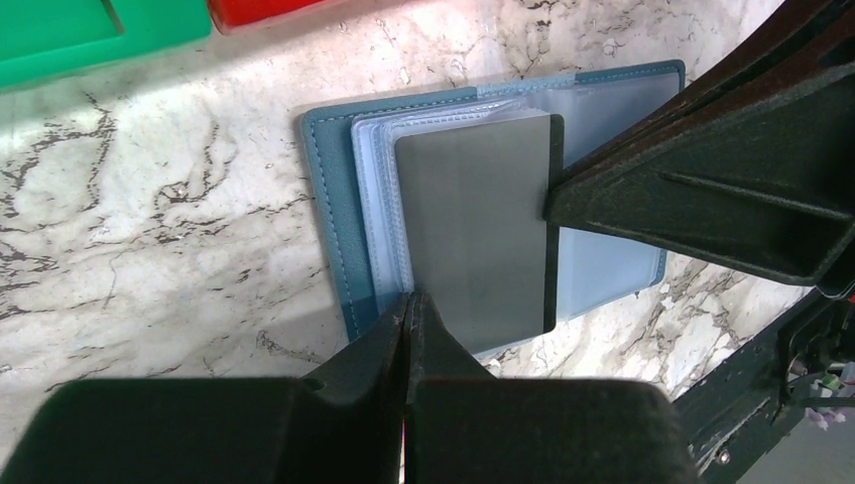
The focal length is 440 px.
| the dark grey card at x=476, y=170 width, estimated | 50 mm. |
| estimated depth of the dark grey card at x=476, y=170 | 144 mm. |
